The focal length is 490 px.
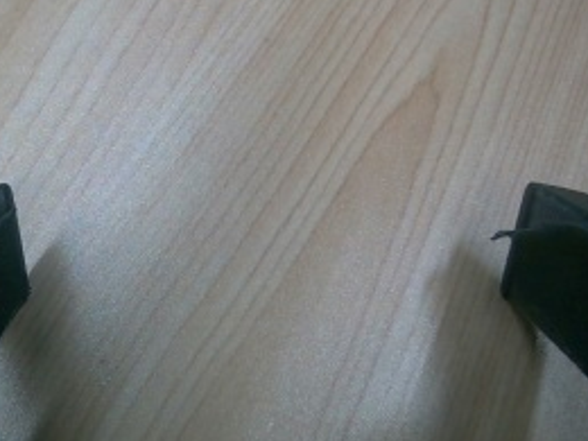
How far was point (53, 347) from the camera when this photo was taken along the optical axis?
0.086 metres

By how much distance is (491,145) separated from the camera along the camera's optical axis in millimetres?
114

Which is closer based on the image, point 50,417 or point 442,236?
point 50,417

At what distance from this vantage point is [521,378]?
9.6cm

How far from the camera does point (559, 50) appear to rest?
5.00 inches

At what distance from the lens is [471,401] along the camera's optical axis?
93 millimetres

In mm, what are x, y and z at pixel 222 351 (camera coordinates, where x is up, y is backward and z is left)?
(-24, -90, 13)

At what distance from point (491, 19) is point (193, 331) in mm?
105

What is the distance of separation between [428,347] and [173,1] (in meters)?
0.099

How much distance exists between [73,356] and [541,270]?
8.0 centimetres

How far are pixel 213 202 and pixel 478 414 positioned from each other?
0.206 ft

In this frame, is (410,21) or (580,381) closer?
(580,381)

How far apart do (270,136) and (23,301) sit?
60 mm

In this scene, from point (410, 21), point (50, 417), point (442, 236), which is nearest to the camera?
point (50, 417)

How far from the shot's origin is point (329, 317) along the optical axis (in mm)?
95

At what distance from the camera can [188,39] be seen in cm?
11.5

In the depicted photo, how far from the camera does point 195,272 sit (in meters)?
0.095

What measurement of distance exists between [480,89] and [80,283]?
0.099 m

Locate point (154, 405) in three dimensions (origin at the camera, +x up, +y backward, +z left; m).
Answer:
(-0.033, -0.085, 0.025)

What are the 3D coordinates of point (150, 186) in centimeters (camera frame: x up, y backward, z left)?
(0.7, -10.0, 3.0)

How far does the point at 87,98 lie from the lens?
106 mm

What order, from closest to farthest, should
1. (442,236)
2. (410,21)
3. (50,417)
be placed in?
(50,417) < (442,236) < (410,21)
